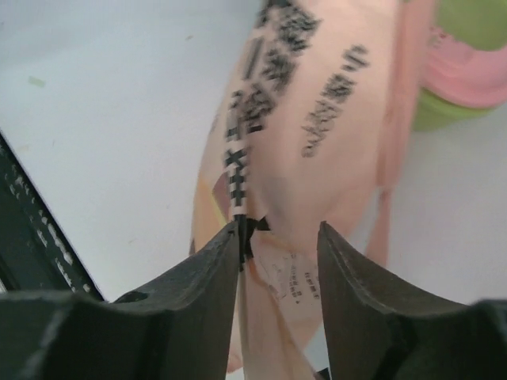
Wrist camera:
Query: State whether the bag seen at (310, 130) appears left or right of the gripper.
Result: right
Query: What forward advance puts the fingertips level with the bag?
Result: around 0.064 meters
